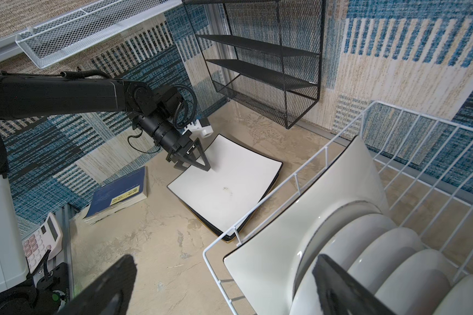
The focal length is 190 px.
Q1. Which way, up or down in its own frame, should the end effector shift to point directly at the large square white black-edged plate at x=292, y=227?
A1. down

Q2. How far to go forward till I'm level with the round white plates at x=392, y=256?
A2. about 0.055 meters

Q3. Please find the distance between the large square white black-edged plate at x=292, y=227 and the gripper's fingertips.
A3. about 0.113 meters

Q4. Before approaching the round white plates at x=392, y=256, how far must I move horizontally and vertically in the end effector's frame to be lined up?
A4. right: 0.159 meters; down: 0.065 meters

